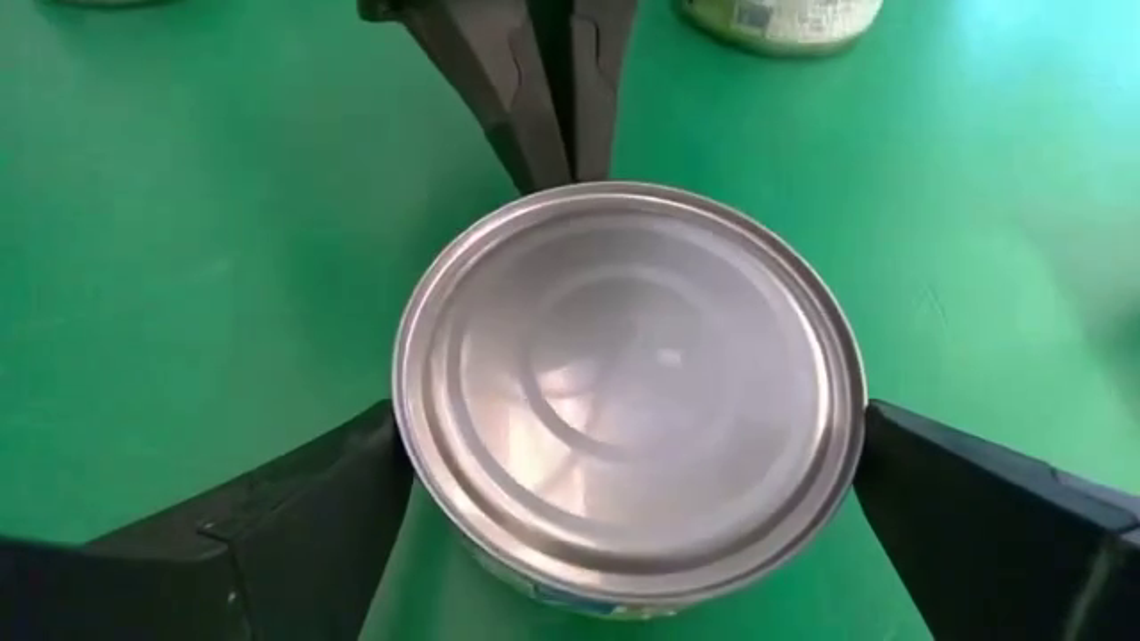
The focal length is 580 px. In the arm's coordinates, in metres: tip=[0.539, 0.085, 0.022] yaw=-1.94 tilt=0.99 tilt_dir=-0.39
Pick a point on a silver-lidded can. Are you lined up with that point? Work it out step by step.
Silver-lidded can: at (627, 385)
Going straight down, the gripper lands at: (631, 420)
Error right in the picture: about -0.002 m
Error up in the picture: about 0.002 m
Picture right, in the arm's axes = (cos(yaw), sin(yaw)) = (cos(-1.94), sin(-1.94)) = (-0.361, -0.933)
Picture up, in the arm's axes = (-sin(yaw), cos(yaw)) = (0.933, -0.361)
Move = error right * picture right + error up * picture up = -0.002 * (-0.361, -0.933) + 0.002 * (0.933, -0.361) = (0.003, 0.001) m
Goal = tip + move = (0.539, 0.085) + (0.003, 0.001) = (0.542, 0.086) m
Length of the move = sqrt(0.003^2 + 0.001^2) = 0.003 m
Lined up (within 0.02 m)? 0.003 < 0.02, so yes
